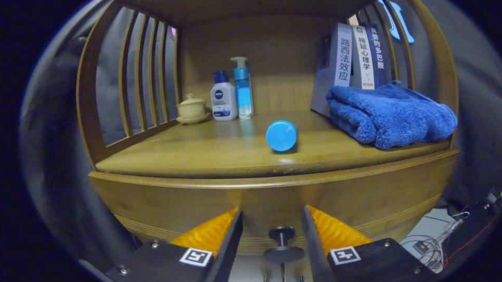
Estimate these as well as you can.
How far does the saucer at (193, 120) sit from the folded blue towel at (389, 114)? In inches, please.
15.5 in.
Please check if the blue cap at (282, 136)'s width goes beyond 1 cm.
Yes.
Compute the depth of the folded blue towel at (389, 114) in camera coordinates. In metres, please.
0.147 m.
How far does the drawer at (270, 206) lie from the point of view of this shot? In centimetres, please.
13.4 cm.
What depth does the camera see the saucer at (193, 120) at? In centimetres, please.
38.0 cm.
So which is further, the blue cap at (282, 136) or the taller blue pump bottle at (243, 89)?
The taller blue pump bottle.
